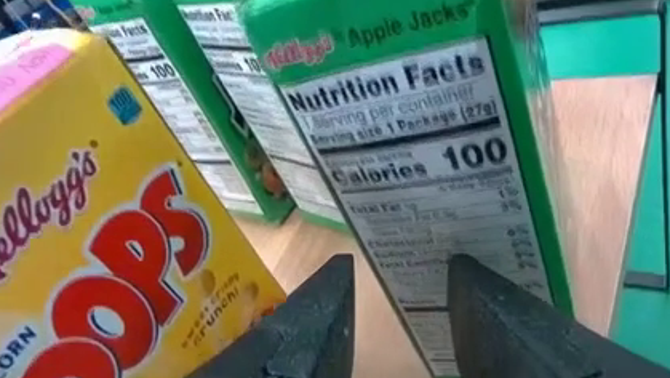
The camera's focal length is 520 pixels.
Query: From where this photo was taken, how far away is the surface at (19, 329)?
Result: Around 95 mm.
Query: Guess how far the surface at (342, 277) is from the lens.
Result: Around 92 mm.
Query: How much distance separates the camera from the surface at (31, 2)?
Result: Around 2964 mm.
